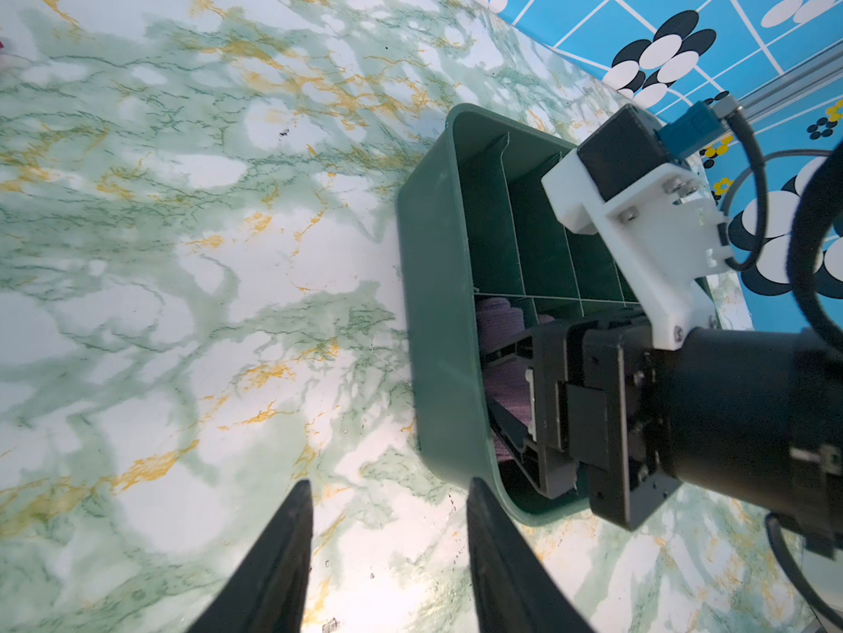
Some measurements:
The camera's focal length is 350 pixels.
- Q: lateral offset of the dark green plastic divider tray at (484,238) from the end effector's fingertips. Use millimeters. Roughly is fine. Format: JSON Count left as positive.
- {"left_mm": -76}
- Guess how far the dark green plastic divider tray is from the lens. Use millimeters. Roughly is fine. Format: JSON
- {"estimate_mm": 269}
